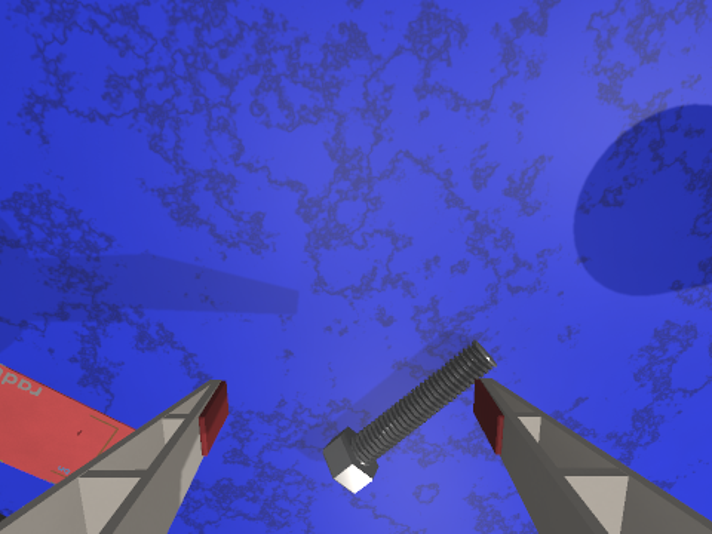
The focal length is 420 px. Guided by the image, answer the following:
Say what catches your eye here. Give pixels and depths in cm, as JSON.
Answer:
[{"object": "bolt", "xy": [402, 419], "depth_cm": 19.7}, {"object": "card", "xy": [30, 424], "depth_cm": 19.9}]

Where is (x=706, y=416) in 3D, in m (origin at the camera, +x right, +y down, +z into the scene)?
(0.196, 0.084, 0.240)

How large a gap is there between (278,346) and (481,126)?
131mm

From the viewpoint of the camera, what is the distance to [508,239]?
19.0cm

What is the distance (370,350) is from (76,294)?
0.134 meters

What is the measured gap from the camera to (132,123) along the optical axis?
0.157 meters

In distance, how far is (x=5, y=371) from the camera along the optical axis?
7.38 inches

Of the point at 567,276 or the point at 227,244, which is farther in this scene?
the point at 567,276

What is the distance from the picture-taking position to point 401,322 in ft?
0.655

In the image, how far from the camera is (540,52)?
16.3 cm

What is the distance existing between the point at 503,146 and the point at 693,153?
0.277ft

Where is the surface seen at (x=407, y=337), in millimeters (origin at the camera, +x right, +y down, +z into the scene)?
(24, 34, 203)

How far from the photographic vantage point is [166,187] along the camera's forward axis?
0.547 ft

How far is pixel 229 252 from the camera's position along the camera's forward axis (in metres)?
0.179

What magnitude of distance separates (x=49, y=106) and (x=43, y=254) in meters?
0.060

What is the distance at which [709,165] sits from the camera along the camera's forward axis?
0.187m
